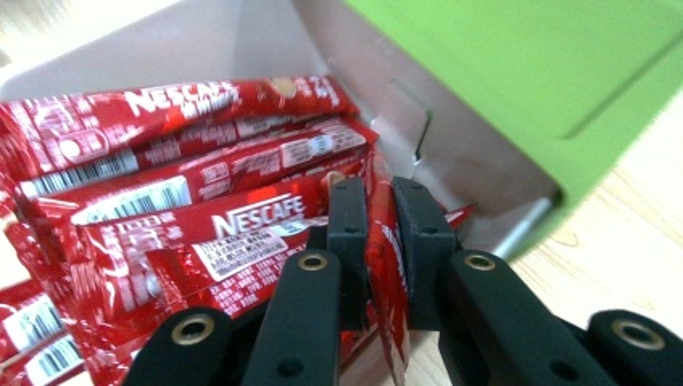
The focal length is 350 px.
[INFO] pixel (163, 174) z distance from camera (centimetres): 11.6
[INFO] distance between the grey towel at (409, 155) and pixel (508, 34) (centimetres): No grey towel visible.
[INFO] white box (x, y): (200, 41)
